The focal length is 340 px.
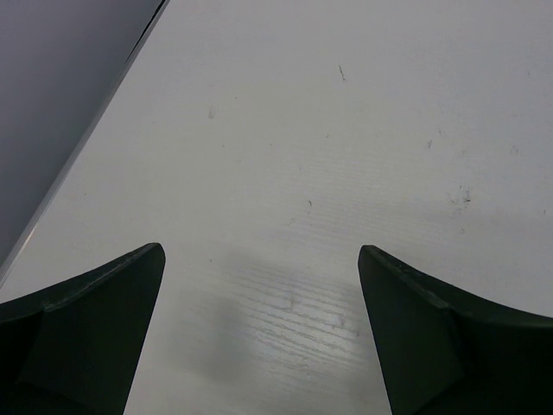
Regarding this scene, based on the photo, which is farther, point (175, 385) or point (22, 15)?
point (22, 15)

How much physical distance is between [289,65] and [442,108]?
0.416ft

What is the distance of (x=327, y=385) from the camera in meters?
0.176

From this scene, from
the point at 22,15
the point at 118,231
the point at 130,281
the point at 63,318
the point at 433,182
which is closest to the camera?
the point at 63,318

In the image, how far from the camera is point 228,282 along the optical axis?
0.689 feet

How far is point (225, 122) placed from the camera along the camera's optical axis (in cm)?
26.9

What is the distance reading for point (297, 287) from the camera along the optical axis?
20.2 centimetres

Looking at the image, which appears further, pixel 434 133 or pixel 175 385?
pixel 434 133

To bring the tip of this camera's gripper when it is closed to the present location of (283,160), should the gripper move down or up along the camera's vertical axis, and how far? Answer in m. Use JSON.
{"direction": "up", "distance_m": 0.055}

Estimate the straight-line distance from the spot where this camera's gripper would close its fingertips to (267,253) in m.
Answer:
0.065

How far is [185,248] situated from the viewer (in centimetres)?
22.5

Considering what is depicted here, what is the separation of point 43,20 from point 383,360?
14.48 inches

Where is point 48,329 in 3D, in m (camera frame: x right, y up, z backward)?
(-0.049, -0.026, -0.073)

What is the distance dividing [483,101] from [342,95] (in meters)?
0.099

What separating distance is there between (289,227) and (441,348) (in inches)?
5.71

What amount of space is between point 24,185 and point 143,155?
0.397 ft

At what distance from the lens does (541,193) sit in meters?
0.202

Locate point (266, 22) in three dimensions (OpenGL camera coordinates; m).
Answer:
(-0.006, 0.180, -0.316)

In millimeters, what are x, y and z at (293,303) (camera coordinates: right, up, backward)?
(12, -53, -198)

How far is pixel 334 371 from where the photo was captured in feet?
0.586

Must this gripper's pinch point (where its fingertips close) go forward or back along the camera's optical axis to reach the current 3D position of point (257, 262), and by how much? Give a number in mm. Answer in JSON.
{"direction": "forward", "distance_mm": 63}

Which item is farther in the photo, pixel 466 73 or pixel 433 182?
pixel 466 73

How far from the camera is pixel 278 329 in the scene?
0.193 meters

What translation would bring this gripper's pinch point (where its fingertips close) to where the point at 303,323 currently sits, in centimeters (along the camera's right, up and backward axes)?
(2.3, -4.6, -4.2)

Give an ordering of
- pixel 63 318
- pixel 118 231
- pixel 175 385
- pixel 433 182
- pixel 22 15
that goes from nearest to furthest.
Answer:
pixel 63 318, pixel 175 385, pixel 433 182, pixel 118 231, pixel 22 15

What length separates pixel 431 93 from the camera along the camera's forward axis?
9.74 inches

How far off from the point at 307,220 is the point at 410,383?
13.2cm
